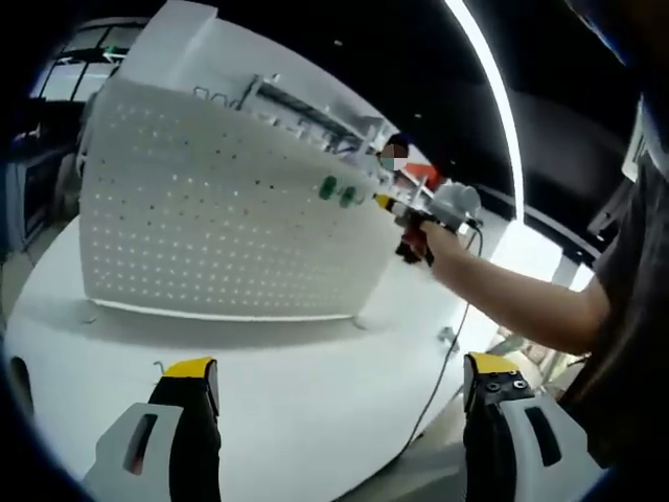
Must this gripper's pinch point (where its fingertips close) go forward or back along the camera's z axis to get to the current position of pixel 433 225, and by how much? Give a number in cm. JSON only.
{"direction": "forward", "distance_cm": 19.9}

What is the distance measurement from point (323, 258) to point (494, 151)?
3.781 metres

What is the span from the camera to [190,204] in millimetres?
271

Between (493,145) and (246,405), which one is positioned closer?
(246,405)

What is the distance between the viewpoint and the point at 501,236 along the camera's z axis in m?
4.395

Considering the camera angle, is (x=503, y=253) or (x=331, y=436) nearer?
(x=331, y=436)

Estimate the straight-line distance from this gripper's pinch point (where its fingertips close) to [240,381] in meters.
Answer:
0.277

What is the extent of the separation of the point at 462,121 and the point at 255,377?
359.0 centimetres

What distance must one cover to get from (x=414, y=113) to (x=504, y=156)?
165.6 centimetres

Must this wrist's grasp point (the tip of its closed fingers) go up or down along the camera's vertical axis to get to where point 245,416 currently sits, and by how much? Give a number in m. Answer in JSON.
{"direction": "down", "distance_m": 0.182}

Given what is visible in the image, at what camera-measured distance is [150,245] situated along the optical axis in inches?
9.99

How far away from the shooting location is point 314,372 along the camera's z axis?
1.283 feet

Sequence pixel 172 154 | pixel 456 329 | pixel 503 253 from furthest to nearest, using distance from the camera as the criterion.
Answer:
pixel 503 253 > pixel 456 329 > pixel 172 154

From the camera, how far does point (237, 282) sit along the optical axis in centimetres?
38.4

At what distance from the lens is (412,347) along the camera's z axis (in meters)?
0.641

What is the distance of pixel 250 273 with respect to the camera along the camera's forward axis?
39.1cm

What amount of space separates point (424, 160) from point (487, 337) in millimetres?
4118

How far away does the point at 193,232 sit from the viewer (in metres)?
0.294

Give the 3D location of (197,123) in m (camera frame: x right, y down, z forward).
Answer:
(-0.193, -0.180, 0.218)

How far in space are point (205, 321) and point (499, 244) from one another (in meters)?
5.833

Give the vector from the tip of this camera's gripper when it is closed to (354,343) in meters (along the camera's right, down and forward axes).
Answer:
(0.046, 0.176, 0.418)

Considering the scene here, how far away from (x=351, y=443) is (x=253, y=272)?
1.153 ft

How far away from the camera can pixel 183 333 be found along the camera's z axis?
31.1 cm

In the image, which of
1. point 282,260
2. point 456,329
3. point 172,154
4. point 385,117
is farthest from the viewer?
point 385,117

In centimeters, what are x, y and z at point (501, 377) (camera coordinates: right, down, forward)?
(7.7, 5.7, 7.2)

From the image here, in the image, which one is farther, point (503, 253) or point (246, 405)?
point (503, 253)

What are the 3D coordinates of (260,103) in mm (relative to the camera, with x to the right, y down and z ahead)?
(-901, -1778, 2028)
